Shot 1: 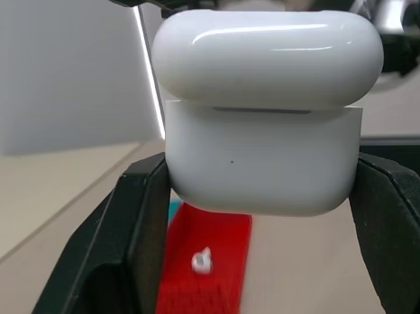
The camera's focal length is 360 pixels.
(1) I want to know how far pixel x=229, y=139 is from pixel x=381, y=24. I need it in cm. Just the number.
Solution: 31.7
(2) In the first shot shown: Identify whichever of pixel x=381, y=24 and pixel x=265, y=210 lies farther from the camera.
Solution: pixel x=381, y=24
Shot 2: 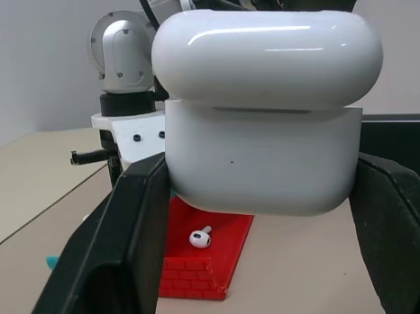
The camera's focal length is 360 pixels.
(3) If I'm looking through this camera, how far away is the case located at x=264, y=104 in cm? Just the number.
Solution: 7.9
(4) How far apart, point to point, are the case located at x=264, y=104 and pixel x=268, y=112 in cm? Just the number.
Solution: 0.5
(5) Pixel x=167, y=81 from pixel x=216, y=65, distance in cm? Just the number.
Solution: 1.2
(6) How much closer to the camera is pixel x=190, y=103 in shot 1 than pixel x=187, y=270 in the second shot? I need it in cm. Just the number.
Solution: 15.7
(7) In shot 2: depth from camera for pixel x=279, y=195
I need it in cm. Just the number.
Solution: 8.8
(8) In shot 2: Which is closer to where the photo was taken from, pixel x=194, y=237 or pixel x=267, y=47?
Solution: pixel x=267, y=47
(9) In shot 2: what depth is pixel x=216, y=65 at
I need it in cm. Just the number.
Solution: 7.4
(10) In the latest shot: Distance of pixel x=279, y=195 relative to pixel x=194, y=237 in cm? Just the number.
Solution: 22.1
